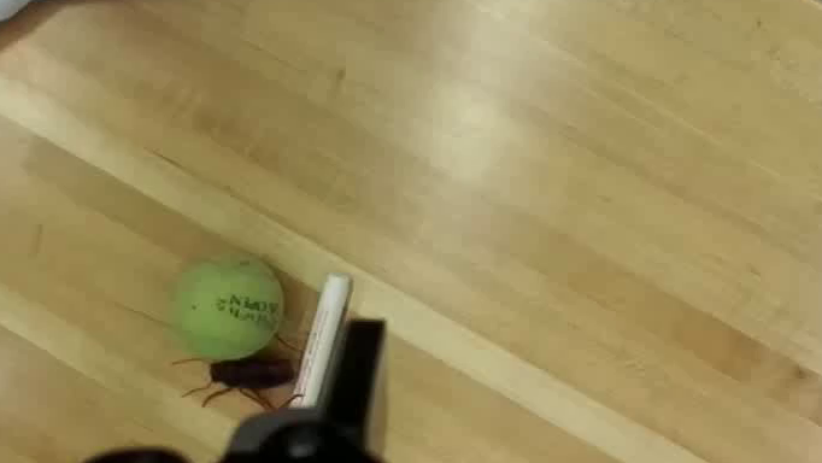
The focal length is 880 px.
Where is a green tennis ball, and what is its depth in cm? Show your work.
Position in the image: (227, 303)
Endpoints: (172, 317), (282, 302)
Size in pixels = √((282 - 172)² + (317 - 302)²) = 111 px
Real size ≈ 6.1 cm
Distance = focal length · real size / size in pixels = 880 · 6.1 / 111 = 48.4 cm
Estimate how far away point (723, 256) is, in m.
0.507
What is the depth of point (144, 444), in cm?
58.9
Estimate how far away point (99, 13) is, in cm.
54.9
